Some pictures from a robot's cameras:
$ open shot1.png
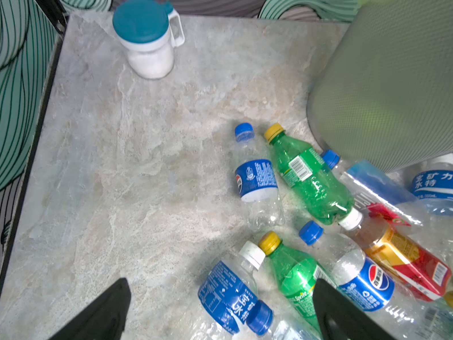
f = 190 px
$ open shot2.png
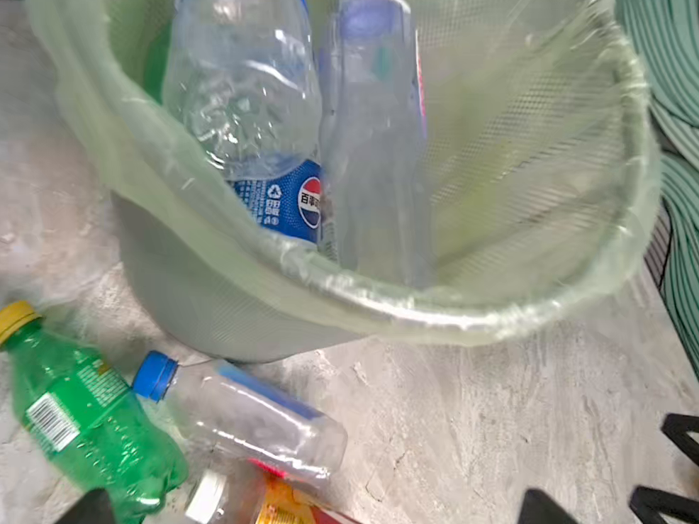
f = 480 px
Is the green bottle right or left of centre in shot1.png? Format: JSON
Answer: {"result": "right"}
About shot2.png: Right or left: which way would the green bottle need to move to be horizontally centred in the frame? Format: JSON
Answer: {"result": "right"}
